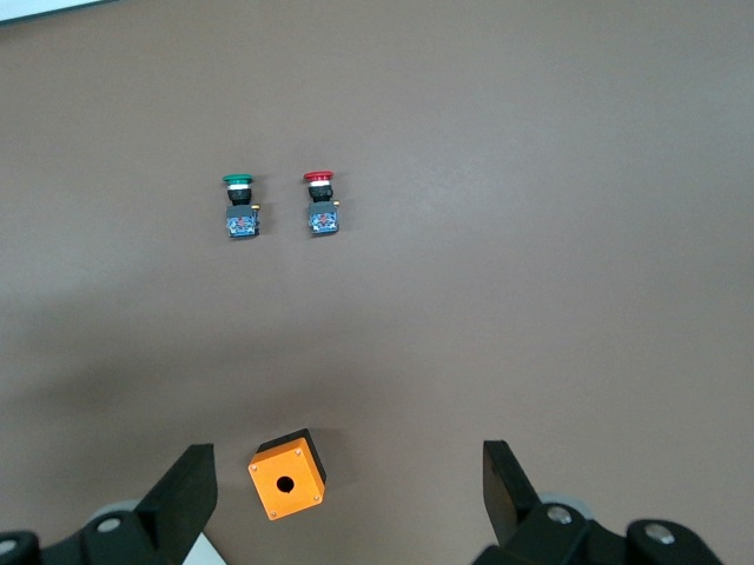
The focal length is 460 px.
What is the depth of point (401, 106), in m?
0.594
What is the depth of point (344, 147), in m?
0.598
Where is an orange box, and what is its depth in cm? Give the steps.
Pixel: (286, 471)
Edges: (256, 487), (320, 462)
Span in pixels = √((320 − 256)² + (487 − 462)²) = 69 px
Physical span ≈ 8.5 cm
Distance = focal length × physical span ÷ span in pixels = 460 × 8.5 ÷ 69 = 56.7 cm
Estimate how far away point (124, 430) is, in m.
0.631
